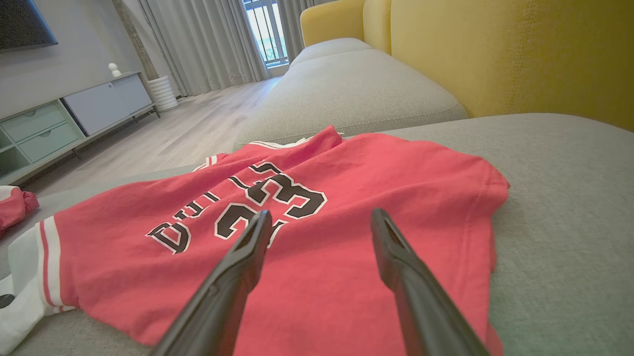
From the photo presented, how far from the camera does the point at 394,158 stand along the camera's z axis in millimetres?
246

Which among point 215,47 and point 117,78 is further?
point 215,47

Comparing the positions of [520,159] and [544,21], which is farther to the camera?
[544,21]

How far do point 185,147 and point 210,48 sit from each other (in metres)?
2.34

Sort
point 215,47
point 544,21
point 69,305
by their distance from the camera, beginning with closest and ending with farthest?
point 69,305
point 544,21
point 215,47

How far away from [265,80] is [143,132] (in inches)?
67.88

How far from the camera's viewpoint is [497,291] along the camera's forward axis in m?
0.14

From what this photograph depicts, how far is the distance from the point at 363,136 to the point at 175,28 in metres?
4.00

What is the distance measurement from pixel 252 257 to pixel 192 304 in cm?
2.3

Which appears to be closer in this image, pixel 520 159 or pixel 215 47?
pixel 520 159

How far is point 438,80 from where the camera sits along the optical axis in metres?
0.71

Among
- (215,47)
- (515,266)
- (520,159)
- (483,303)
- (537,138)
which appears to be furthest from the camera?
(215,47)

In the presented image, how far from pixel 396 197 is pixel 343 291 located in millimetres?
84

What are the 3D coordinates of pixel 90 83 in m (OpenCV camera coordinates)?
(-2.228, -1.128, 2.297)

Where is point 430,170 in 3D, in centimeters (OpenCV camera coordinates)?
(10.1, -2.4, 21.7)

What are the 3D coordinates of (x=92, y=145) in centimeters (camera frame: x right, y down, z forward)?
(-216.0, -50.1, 226.7)

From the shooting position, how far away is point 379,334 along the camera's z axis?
0.14 meters

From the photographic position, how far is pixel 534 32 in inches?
15.09

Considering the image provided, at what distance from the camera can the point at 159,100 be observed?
2.83 meters

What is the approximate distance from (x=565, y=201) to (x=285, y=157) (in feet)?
0.88

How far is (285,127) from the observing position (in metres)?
0.57

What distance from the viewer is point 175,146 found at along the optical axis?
69.19 inches

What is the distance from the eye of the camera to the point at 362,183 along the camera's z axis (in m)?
0.24
